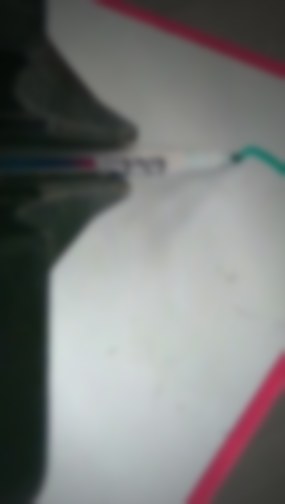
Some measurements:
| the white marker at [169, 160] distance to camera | 5.8 in |
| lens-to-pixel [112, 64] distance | 8.3 in |
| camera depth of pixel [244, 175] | 6.9 in |
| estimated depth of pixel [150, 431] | 7.1 in |
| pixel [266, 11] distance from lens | 13.2 in |
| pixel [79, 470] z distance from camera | 7.5 in |
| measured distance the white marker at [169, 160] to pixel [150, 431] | 4.0 in |
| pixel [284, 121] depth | 6.6 in |
